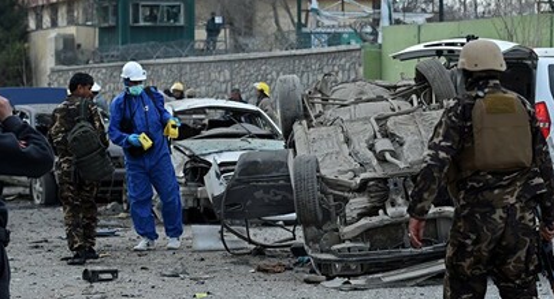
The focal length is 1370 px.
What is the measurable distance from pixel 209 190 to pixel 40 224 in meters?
3.96

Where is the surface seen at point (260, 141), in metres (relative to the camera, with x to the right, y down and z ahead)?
(-0.21, -0.11, 17.61)

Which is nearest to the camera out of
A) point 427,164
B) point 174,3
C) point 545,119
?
point 427,164

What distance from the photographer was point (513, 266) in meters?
7.13

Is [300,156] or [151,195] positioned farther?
[151,195]

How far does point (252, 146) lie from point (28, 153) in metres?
11.0

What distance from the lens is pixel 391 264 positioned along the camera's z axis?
11.6 metres

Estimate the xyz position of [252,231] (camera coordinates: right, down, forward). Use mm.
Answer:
(-295, 984, 16456)

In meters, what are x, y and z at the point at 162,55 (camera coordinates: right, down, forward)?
(-3.68, -3.03, 44.07)

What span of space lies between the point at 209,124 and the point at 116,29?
149ft

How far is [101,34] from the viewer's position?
64.0 m

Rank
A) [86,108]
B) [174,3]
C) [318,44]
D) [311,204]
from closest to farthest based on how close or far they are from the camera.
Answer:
[311,204], [86,108], [318,44], [174,3]

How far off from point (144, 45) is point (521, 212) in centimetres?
3934

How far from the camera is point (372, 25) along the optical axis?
4223 centimetres

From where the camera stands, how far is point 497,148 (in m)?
7.13

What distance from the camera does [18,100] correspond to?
34283 mm

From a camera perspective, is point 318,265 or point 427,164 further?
point 318,265

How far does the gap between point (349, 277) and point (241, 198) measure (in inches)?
65.3

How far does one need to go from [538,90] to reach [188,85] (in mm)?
25946

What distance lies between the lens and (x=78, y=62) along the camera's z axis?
56.5m

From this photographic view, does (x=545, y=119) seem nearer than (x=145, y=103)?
No

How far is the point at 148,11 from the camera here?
63.3 meters

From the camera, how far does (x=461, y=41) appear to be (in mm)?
19400
